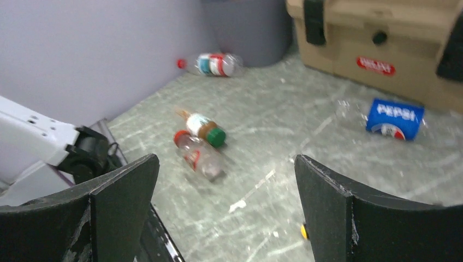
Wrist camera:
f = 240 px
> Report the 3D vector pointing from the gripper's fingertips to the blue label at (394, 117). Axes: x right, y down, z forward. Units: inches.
10.8, -1.6, 9.8
